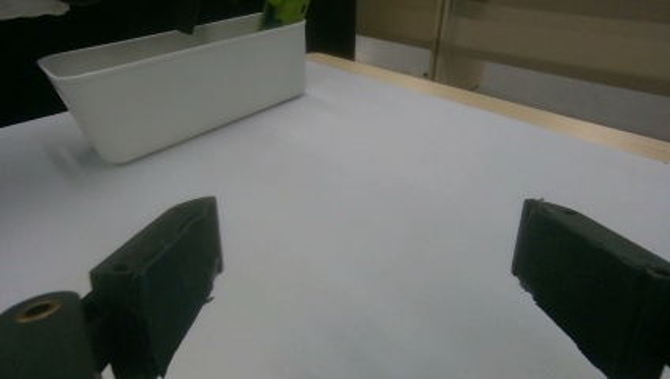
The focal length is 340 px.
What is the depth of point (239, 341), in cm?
19.7
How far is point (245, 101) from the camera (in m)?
0.41
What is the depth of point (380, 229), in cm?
26.7
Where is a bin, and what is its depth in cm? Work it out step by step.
Pixel: (180, 81)
Endpoints: (72, 112), (304, 64)
Apparent size = sqrt((304 - 72)**2 + (112 - 64)**2) = 237 px
True size ~ 25.7 cm
Distance = focal length * true size / apparent size = 340 * 25.7 / 237 = 36.9 cm
